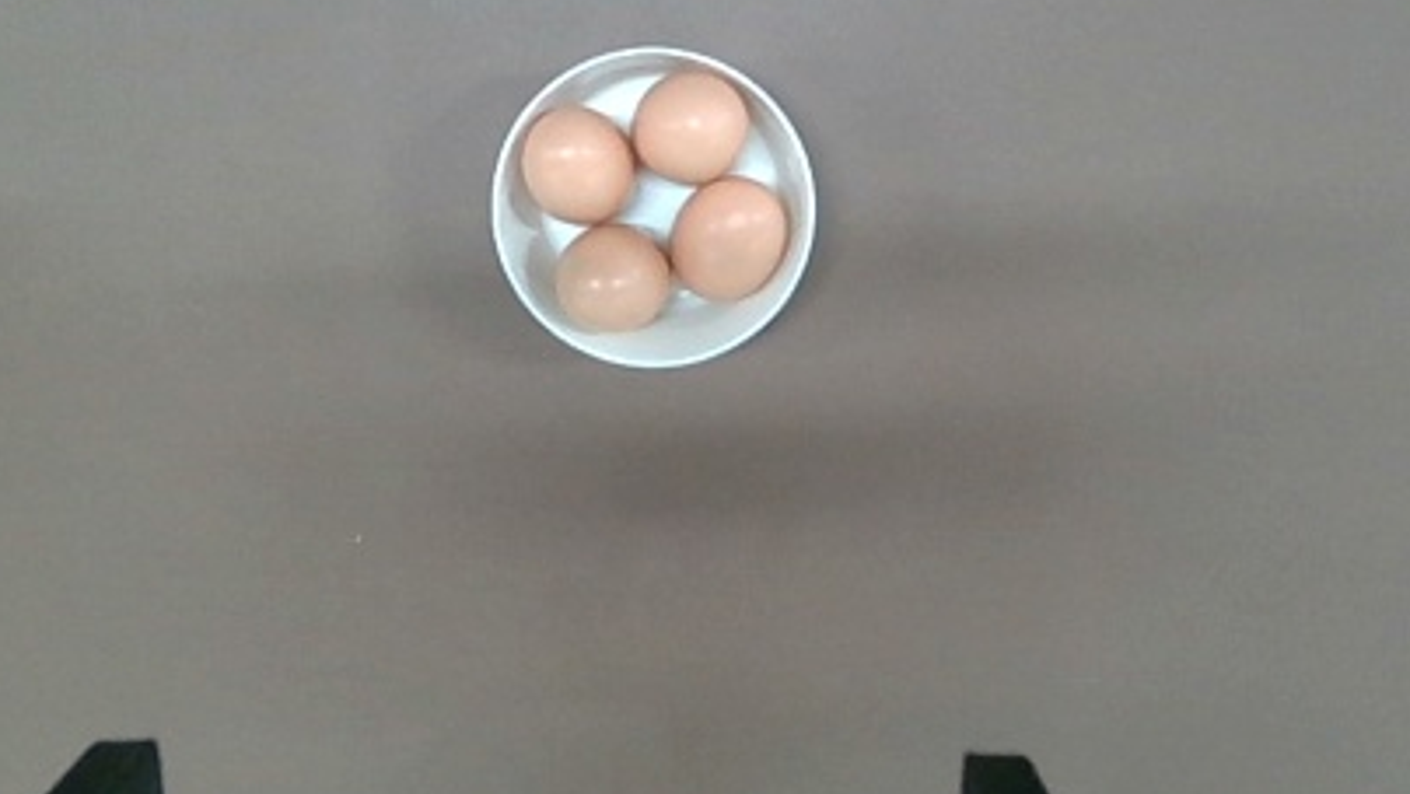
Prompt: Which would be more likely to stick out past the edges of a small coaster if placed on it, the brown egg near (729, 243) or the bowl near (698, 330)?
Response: The bowl

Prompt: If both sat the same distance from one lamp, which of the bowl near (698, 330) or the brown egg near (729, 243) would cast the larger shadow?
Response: The bowl

